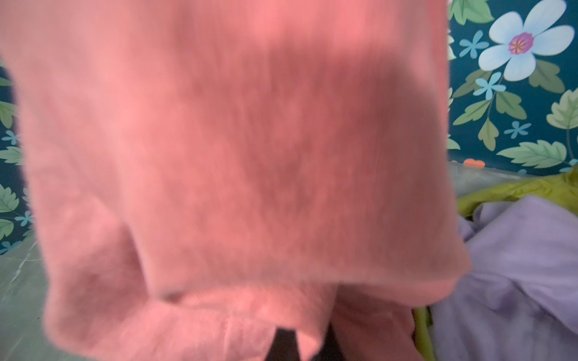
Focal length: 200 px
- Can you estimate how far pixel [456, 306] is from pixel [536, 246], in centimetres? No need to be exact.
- About 8 cm.
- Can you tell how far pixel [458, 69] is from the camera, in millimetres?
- It's about 328 mm away.
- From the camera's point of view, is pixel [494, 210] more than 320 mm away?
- No
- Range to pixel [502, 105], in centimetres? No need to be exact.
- About 32 cm from the camera.
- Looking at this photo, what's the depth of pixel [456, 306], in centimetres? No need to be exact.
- Depth: 17 cm.
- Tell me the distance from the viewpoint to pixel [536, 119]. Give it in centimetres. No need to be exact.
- Around 31 cm.
